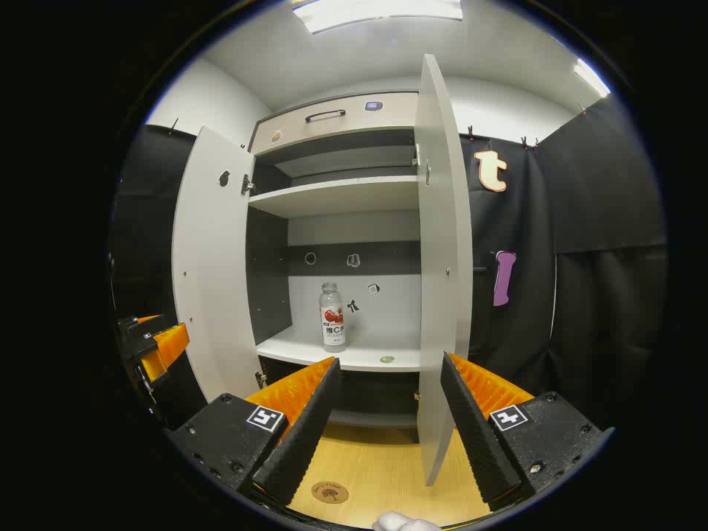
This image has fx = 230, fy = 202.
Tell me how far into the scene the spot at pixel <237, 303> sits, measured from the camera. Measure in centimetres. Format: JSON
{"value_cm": 48.2}
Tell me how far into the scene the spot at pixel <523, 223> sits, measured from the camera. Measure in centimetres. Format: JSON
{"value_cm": 78.3}
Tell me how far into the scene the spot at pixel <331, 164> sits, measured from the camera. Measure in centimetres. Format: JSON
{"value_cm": 64.5}
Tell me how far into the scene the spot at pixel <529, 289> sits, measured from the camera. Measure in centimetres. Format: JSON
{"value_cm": 77.3}
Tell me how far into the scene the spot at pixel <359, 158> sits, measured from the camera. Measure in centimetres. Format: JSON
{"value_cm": 60.4}
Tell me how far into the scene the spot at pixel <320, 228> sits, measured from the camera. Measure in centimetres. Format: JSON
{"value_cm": 68.9}
